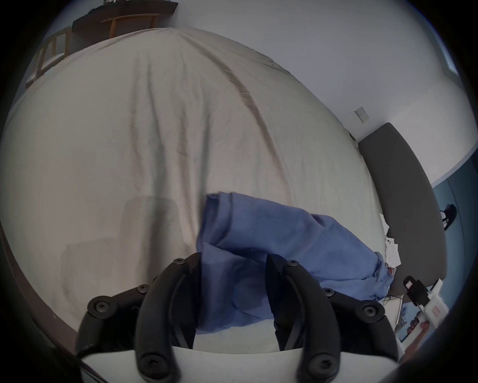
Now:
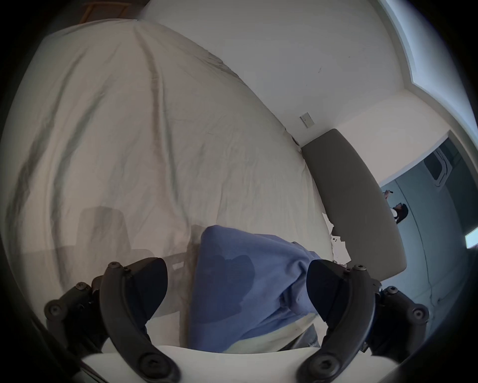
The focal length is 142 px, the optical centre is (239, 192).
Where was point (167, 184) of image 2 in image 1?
[291, 200]
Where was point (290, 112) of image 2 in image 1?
[345, 106]
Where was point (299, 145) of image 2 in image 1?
[356, 140]
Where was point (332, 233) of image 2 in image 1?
[387, 235]
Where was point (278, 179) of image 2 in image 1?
[349, 183]
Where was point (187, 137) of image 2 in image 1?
[290, 153]
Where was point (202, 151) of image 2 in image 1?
[303, 166]
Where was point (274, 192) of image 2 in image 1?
[348, 197]
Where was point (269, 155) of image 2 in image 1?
[340, 159]
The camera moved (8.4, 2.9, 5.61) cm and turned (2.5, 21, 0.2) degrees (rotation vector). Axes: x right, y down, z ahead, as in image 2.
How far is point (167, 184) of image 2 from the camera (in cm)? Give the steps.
Same point in image 1: (291, 200)
Lens distortion: too large to triangulate
Depth ≈ 15.0 cm
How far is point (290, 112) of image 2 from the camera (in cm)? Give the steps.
Same point in image 1: (345, 106)
Lens distortion: too large to triangulate
Depth ≈ 120.1 cm
